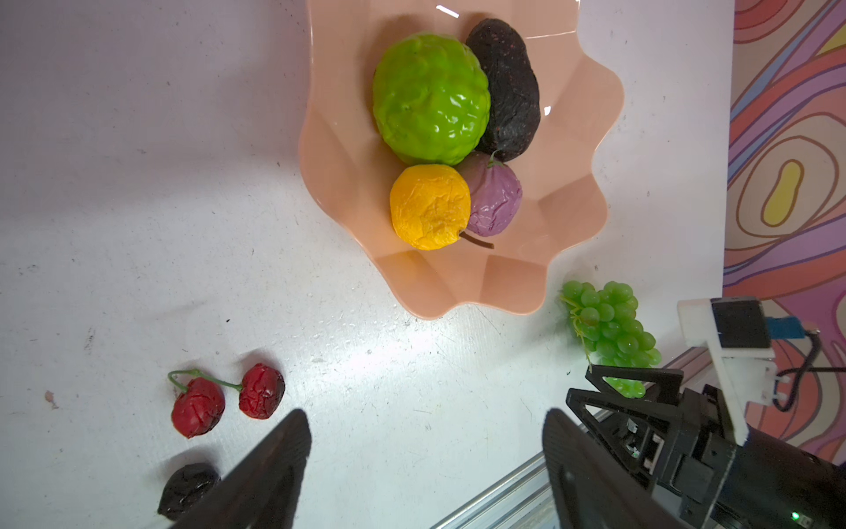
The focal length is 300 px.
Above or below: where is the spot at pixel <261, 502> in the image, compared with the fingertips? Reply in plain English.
The spot at pixel <261, 502> appears below the fingertips in the image.
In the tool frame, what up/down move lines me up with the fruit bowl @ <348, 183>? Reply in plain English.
In the gripper's own frame, the vertical correction needed to align with the fruit bowl @ <348, 183> is 4.5 cm up.
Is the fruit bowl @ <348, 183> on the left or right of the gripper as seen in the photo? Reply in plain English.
Relative to the gripper, the fruit bowl @ <348, 183> is on the left.
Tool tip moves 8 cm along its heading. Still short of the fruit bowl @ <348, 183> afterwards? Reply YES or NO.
YES
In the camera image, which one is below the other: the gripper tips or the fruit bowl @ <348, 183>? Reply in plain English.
In the camera image, the gripper tips are below the fruit bowl @ <348, 183>.
